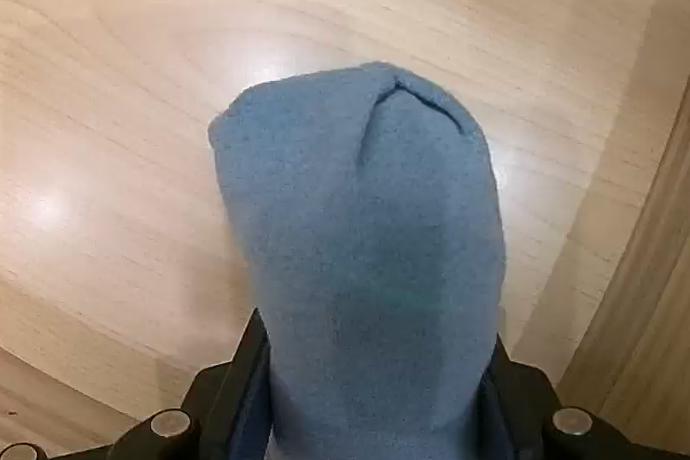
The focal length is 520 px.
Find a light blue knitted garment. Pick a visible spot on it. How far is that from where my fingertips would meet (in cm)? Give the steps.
Where the fingertips would meet: at (370, 344), depth ~ 12.9 cm
Light blue knitted garment: at (355, 177), depth ~ 7.8 cm
Forward = object depth - fingertip depth = 7.8 - 12.9 = -5.1 cm
Right of the fingertips ~ -0.3 cm
Down from the fingertips ~ -4.0 cm
Distance = sqrt(forward**2 + right**2 + down**2) = sqrt((-5.1)**2 + (-0.3)**2 + (-4.0)**2) = 6.5 cm
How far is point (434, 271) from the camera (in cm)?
7.9
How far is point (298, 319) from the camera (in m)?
0.08
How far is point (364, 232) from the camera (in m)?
0.08
